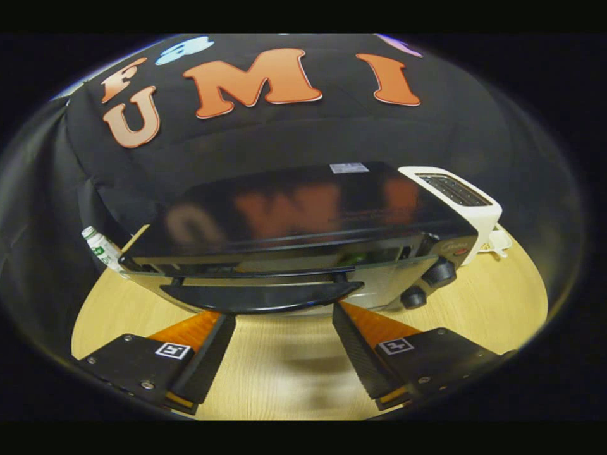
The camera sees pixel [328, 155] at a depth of 24 inches.
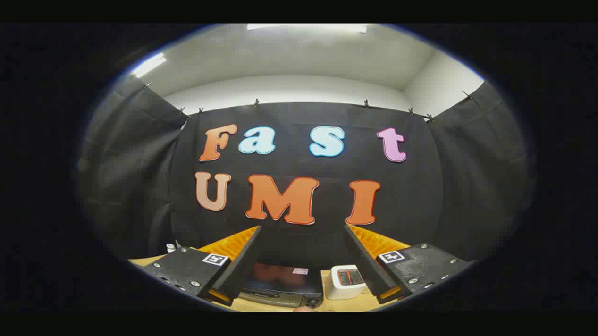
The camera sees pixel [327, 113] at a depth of 37 inches.
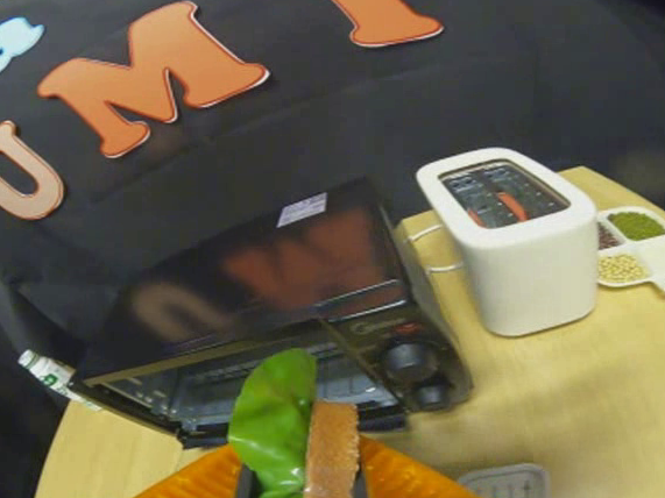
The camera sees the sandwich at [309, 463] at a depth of 3 inches.
